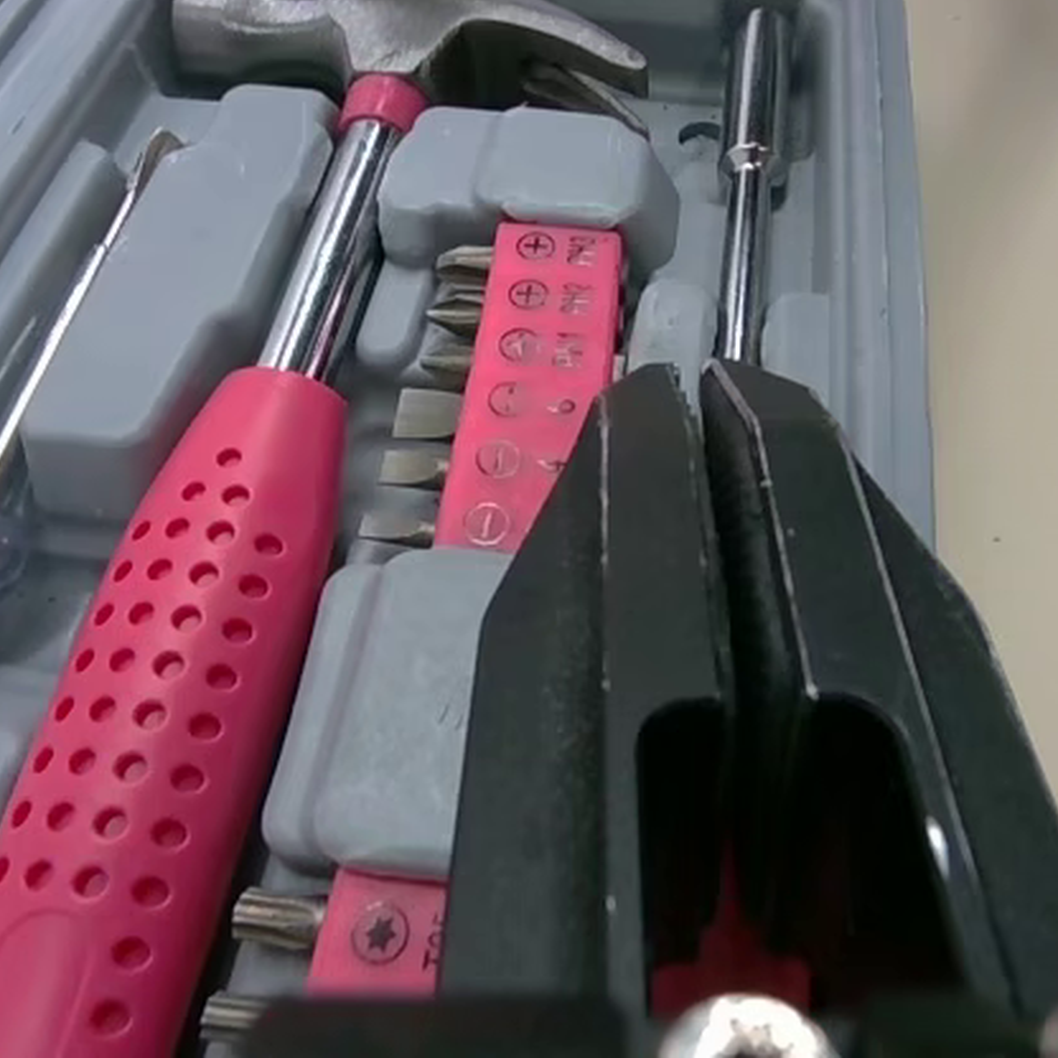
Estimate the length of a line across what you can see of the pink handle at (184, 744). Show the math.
Physical size ≈ 2.2 cm
Opposite edges: (53, 695), (265, 775)
Size in the image = sqrt((265 - 53)^2 + (775 - 695)^2) = 227 px
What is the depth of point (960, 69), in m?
0.18
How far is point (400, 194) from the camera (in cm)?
12.9
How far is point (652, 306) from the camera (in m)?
0.13
